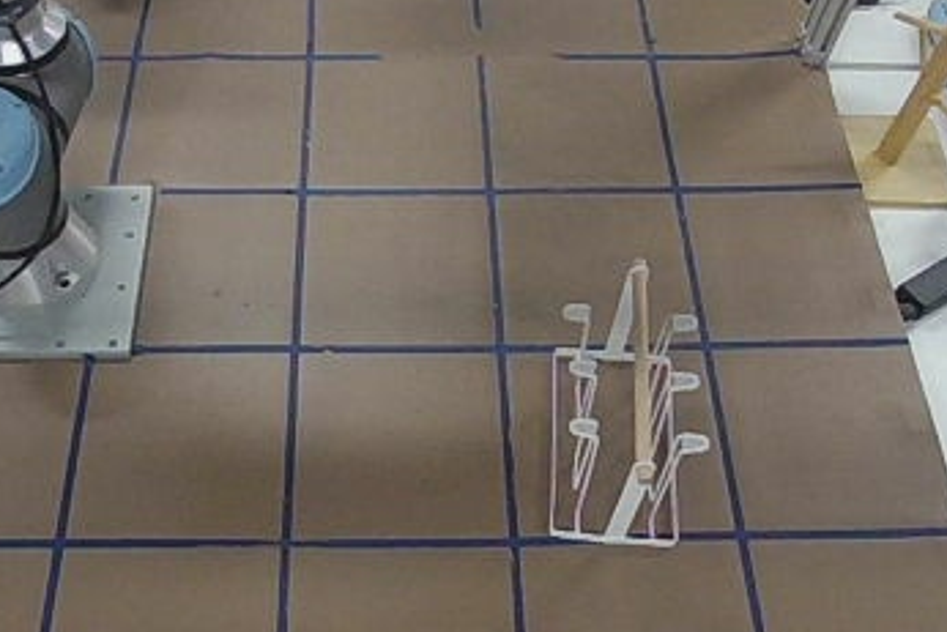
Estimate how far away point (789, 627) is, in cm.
101.3
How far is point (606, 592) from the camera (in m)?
1.034
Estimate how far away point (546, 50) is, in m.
1.429
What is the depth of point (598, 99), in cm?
138.1
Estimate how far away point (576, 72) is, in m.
1.406
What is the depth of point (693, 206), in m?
1.281
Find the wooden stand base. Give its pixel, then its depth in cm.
(907, 154), 139.6 cm
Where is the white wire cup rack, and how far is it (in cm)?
(608, 450), 111.0 cm
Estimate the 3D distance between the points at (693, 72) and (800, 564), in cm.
71.8
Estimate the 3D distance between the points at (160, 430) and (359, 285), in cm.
29.5
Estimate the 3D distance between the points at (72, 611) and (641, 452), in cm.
58.7
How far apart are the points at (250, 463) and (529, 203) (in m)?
0.493
